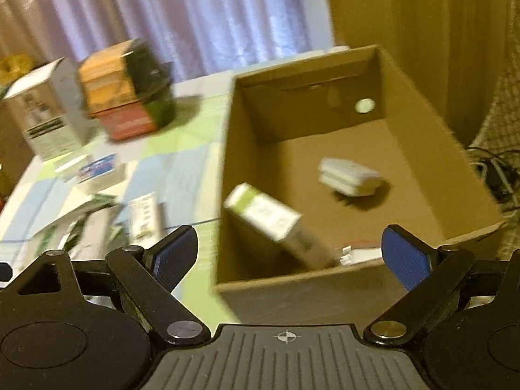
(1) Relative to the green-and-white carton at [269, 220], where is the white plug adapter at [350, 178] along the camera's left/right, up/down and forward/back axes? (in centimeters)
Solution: 8.5 right, 2.2 up, 11.5 forward
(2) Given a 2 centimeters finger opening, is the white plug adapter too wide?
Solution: yes
